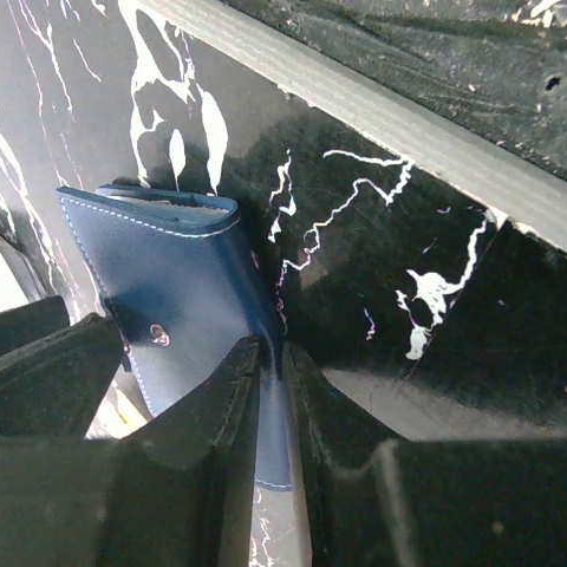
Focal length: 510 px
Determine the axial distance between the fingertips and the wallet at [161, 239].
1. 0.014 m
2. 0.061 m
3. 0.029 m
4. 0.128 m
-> 1
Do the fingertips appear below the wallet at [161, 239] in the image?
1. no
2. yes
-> 2
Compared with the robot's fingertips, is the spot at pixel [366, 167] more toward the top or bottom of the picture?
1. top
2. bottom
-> 1
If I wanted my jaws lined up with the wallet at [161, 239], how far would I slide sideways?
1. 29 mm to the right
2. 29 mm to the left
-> 2
